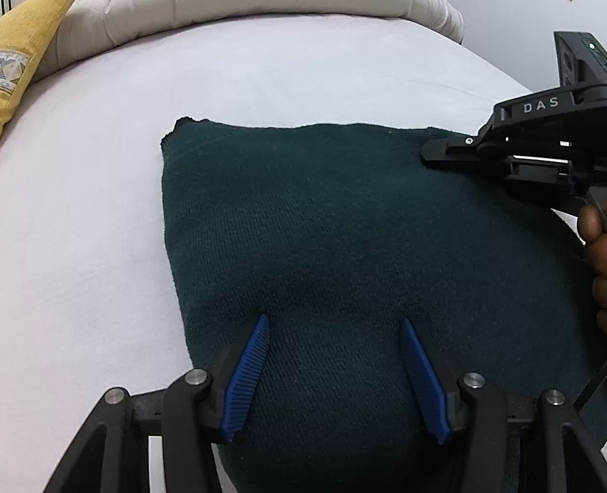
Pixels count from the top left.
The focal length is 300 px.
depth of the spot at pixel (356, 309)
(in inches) approximately 4.6 in
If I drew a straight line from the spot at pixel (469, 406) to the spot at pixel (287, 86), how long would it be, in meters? approximately 0.298 m
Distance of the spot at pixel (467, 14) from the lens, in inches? approximately 36.2 in
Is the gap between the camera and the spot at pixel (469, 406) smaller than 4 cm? nope
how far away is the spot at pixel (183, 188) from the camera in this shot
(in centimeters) approximately 17.0 cm
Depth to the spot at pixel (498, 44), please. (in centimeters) approximately 86.4 cm
